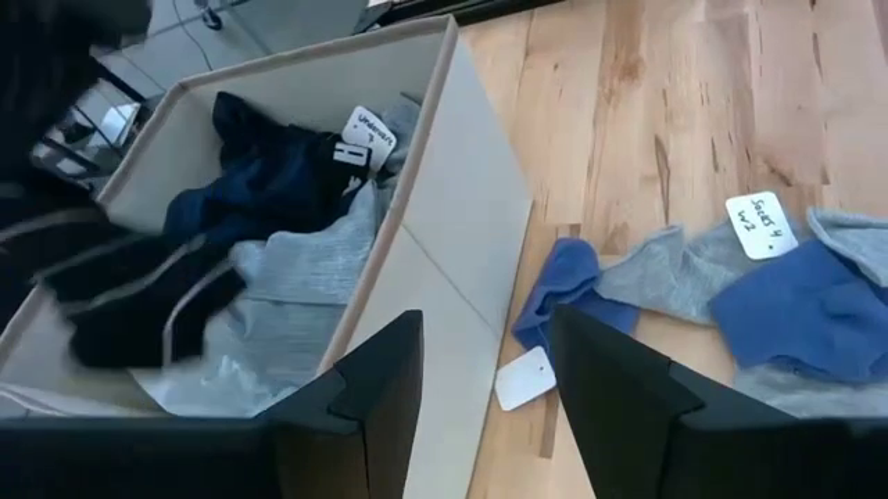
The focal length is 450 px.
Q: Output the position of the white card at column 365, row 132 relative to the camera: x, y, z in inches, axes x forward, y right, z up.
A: (13.6, -2.5, 3.7)
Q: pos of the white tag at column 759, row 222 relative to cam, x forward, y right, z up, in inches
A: (12.7, 8.9, 0.9)
